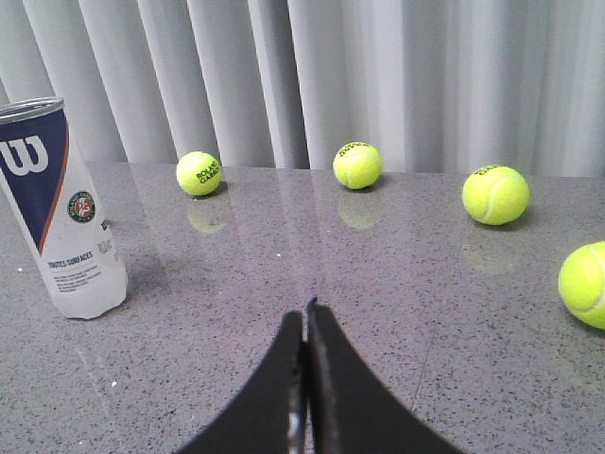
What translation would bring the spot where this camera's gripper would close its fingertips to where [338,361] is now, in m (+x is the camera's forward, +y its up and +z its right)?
(-0.030, 0.005, 0.004)

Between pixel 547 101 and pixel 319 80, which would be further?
pixel 319 80

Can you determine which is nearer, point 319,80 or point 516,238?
point 516,238

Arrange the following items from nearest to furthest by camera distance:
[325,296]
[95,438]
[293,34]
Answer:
[95,438]
[325,296]
[293,34]

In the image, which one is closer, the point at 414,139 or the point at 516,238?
the point at 516,238

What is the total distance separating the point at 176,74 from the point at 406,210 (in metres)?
0.48

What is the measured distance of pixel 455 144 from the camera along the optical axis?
702mm

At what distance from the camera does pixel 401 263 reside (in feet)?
1.59

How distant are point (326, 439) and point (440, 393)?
30.0 cm

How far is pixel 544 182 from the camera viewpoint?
611 mm

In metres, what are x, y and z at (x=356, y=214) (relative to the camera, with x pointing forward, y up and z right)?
(0.599, 0.002, 0.074)

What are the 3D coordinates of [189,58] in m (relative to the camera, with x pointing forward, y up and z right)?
(0.807, 0.272, -0.190)

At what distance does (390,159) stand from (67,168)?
473 millimetres

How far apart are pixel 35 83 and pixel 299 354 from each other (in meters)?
1.08

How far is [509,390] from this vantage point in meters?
0.33

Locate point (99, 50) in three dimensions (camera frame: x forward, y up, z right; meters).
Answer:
(0.858, 0.302, -0.365)

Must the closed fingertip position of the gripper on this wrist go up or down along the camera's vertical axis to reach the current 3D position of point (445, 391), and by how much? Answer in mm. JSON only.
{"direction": "down", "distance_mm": 92}

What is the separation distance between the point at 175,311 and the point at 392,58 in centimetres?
44.7

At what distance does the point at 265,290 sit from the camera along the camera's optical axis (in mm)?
474

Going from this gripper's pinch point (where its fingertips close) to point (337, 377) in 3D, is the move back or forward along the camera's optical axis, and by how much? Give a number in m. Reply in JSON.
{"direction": "back", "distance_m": 0.035}

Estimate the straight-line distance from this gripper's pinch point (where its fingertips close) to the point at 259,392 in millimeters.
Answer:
40

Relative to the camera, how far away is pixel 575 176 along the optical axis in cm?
63.4

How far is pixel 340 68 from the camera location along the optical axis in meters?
0.71

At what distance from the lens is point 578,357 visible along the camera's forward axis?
0.34 m

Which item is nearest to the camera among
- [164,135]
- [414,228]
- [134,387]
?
[134,387]

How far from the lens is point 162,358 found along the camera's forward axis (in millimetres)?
405

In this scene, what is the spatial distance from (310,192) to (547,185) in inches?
12.27
